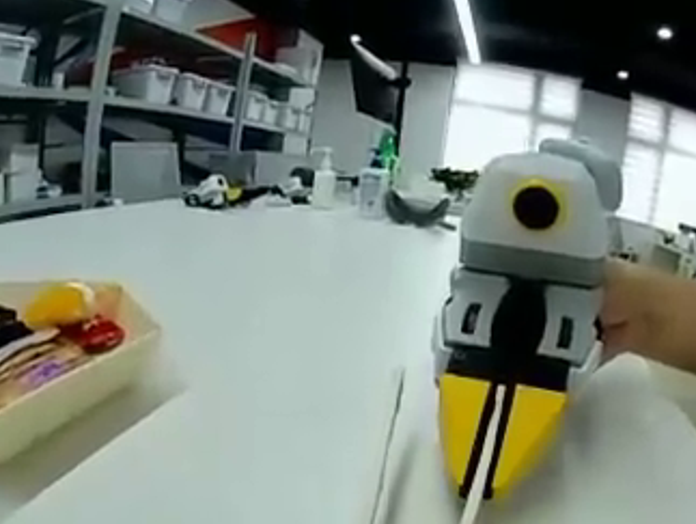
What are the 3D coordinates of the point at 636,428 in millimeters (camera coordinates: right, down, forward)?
(175, 96, 223)

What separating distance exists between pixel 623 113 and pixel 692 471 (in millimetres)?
5887

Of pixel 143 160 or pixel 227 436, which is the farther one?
pixel 143 160

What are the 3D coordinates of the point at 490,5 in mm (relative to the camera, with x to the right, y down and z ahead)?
(1292, -2605, 3847)

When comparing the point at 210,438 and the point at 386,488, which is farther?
the point at 210,438

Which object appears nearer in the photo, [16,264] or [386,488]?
[386,488]

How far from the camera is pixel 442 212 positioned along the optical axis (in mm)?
1184

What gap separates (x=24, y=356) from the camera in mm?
189

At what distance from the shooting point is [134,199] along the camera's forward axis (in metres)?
2.401

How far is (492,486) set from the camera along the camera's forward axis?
0.445 feet

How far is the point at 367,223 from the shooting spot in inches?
43.88

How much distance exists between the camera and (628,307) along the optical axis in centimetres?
25.4

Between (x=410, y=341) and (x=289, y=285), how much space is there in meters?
0.168

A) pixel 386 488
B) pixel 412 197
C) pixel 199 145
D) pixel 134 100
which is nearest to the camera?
pixel 386 488

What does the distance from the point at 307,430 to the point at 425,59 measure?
6.035 m

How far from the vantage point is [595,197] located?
201 mm

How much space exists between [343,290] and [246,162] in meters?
3.130

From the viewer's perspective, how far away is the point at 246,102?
3568 millimetres

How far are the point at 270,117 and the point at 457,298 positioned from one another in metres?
4.021

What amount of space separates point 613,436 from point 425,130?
18.484ft

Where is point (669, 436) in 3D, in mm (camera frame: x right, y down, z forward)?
(196, 100, 212)

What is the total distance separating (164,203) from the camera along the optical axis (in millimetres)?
1260

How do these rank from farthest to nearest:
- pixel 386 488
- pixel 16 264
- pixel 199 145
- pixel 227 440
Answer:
pixel 199 145, pixel 16 264, pixel 227 440, pixel 386 488
